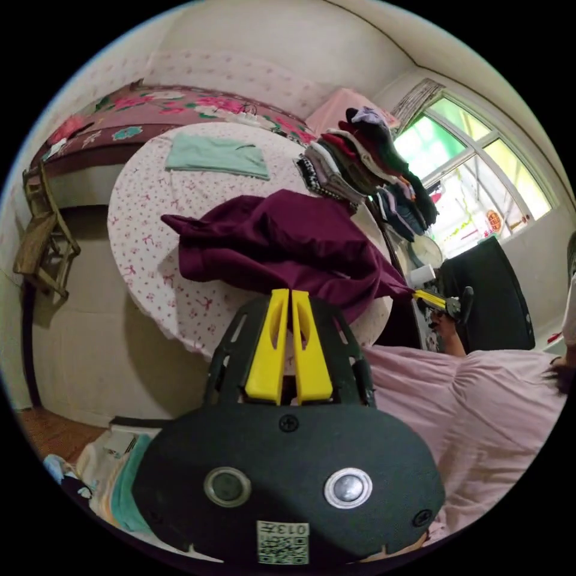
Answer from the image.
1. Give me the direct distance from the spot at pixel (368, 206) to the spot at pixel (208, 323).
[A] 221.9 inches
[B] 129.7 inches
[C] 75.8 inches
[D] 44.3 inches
[D]
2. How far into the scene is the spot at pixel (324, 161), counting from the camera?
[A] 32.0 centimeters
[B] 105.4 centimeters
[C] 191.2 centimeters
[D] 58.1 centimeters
[D]
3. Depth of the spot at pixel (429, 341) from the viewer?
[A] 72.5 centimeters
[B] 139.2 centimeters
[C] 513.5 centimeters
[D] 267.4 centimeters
[A]
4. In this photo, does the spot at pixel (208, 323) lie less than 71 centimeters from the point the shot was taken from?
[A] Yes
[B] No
[A]
